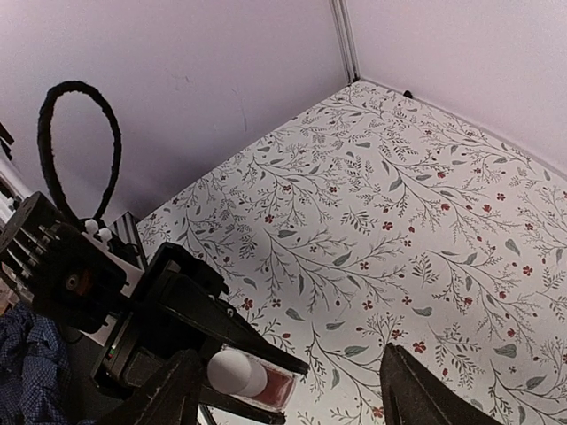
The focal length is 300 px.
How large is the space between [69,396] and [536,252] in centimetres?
83.6

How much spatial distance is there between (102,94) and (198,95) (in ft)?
0.715

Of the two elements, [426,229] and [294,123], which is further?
[294,123]

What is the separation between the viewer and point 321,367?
353 mm

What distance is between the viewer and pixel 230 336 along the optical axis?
0.435ft

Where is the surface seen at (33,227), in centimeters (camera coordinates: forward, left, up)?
(8.6, 9.4, -0.6)

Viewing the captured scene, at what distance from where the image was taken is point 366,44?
0.702 m

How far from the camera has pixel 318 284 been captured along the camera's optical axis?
0.432 metres

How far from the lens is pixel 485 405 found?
0.252m

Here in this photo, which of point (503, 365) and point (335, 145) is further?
point (335, 145)

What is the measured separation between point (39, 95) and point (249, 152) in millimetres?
490

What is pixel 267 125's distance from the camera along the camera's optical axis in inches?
30.98

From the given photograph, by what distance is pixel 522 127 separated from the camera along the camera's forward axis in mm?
455

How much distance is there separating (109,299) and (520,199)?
562 mm

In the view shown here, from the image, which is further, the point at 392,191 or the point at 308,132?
the point at 308,132

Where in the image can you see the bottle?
(275, 389)

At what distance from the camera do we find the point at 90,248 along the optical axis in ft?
0.325

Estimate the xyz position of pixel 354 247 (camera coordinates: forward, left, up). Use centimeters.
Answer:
(45.4, -10.8, -5.6)
